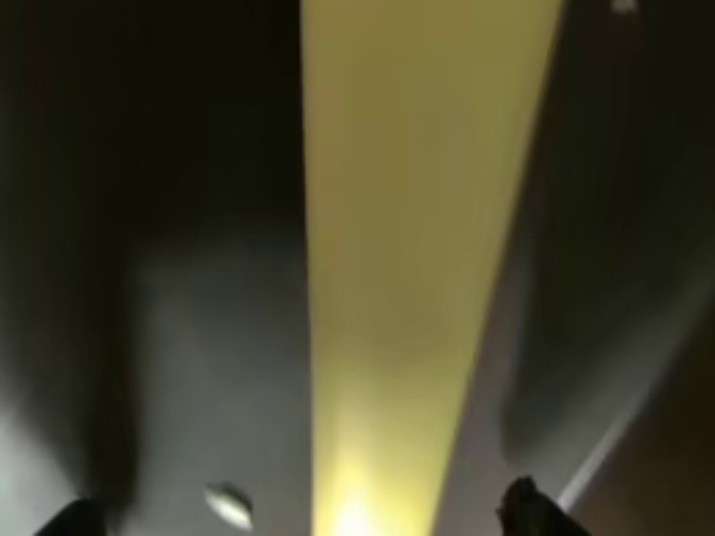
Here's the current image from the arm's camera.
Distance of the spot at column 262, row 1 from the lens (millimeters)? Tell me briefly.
Its depth is about 74 mm.
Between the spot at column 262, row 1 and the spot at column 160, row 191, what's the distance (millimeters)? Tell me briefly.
About 19 mm apart.
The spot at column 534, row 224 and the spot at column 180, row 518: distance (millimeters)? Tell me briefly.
About 51 mm apart.
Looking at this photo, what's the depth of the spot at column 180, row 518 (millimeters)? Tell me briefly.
Somewhere near 101 mm.
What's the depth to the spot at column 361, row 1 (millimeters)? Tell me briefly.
73 mm or so.
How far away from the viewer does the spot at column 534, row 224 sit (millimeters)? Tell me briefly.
About 92 mm from the camera.
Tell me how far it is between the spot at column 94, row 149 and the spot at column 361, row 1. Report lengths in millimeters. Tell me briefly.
Estimated: 27 mm.
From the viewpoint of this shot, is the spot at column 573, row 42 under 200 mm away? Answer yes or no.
Yes.
